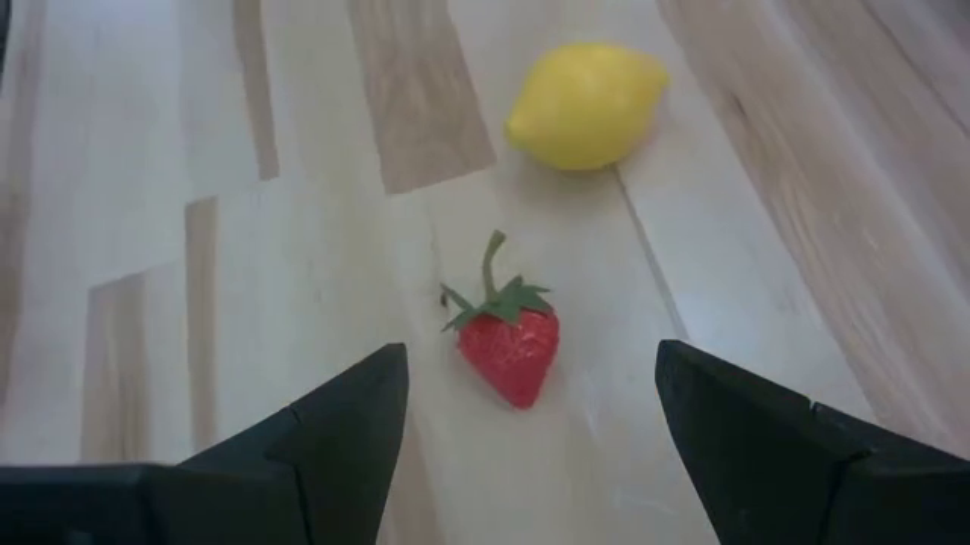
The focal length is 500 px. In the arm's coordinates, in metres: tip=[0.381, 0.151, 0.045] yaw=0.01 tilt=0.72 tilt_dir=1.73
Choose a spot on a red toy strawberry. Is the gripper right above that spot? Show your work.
Red toy strawberry: at (506, 327)
Going straight down, the gripper lands at: (541, 387)
Gap right in the image ≈ -0.010 m
Gap up in the image ≈ 0.017 m
Image right, in the arm's axes = (cos(yaw), sin(yaw)) = (cos(0.01), sin(0.01)) = (1.000, 0.010)
Image up, in the arm's axes = (-sin(yaw), cos(yaw)) = (-0.010, 1.000)
Move = gap right × image right + gap up × image up = -0.010 × (1.000, 0.010) + 0.017 × (-0.010, 1.000) = (-0.010, 0.017) m
Target = tip + move = (0.381, 0.151) + (-0.010, 0.017) = (0.371, 0.168) m
Distance to move = √((-0.010)² + 0.017²) = 0.01972 m
Lined up (within 0.02 m)? 0.01972 < 0.02, so yes
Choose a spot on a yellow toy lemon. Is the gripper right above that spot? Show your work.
Yellow toy lemon: at (581, 120)
Going straight down, the gripper lands at: (541, 387)
Gap right in the image ≈ 0.017 m
Gap up in the image ≈ 0.083 m
Image right, in the arm's axes = (cos(yaw), sin(yaw)) = (cos(0.01), sin(0.01)) = (1.000, 0.010)
Image up, in the arm's axes = (-sin(yaw), cos(yaw)) = (-0.010, 1.000)
Move = gap right × image right + gap up × image up = 0.017 × (1.000, 0.010) + 0.083 × (-0.010, 1.000) = (0.016, 0.083) m
Target = tip + move = (0.381, 0.151) + (0.016, 0.083) = (0.397, 0.234) m
Distance to move = √(0.016² + 0.083²) = 0.085 m
Lined up (within 0.02 m)? 0.085 ≥ 0.02, so no
